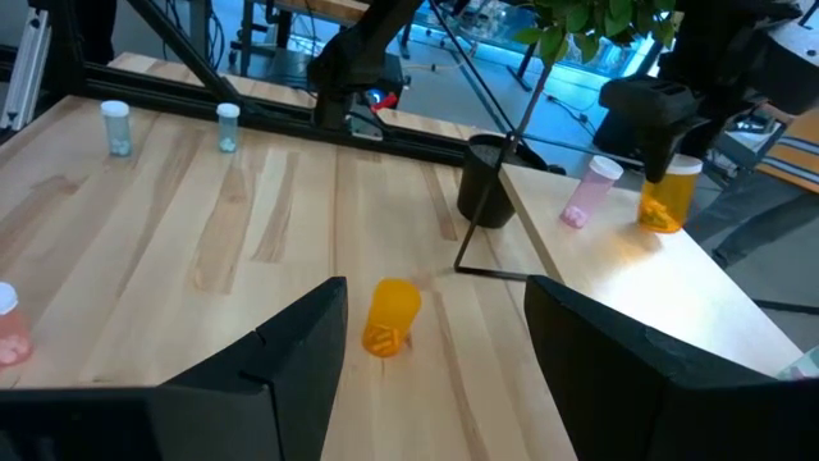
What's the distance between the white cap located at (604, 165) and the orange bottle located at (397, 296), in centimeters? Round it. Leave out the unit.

21

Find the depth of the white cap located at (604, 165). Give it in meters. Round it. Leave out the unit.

0.34

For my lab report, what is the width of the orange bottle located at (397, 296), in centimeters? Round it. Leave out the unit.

4

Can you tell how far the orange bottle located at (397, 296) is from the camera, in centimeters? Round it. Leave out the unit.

36

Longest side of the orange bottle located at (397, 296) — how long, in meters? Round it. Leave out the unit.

0.07

